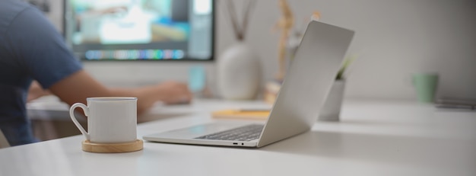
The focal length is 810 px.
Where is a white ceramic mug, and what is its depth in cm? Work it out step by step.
Position in the image: (109, 119)
Edge pixels: (69, 114), (136, 121)
Size in pixels = sqrt((136 - 69)^2 + (121 - 114)^2) = 67 px
Actual size ≈ 10.3 cm
Distance from the camera = focal length * actual size / size in pixels = 810 * 10.3 / 67 = 124.5 cm
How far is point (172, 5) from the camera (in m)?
2.68
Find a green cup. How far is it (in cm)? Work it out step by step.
Position in the image: (426, 86)
Edge pixels: (425, 73), (426, 102)
Size in pixels = sqrt((426 - 425)^2 + (102 - 73)^2) = 29 px
Actual size ≈ 8.4 cm
Distance from the camera = focal length * actual size / size in pixels = 810 * 8.4 / 29 = 234.6 cm
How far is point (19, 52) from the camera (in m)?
1.71
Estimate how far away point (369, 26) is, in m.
2.56
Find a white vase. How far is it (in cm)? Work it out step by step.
Position in the image: (238, 73)
Edge pixels: (238, 99), (239, 43)
Size in pixels = sqrt((239 - 238)^2 + (99 - 43)^2) = 56 px
Actual size ≈ 17.7 cm
Distance from the camera = focal length * actual size / size in pixels = 810 * 17.7 / 56 = 256.0 cm
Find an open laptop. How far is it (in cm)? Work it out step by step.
Position in the image: (289, 98)
Edge pixels: (152, 141), (353, 36)
Size in pixels = sqrt((353 - 152)^2 + (141 - 36)^2) = 227 px
Actual size ≈ 38.8 cm
Distance from the camera = focal length * actual size / size in pixels = 810 * 38.8 / 227 = 138.4 cm
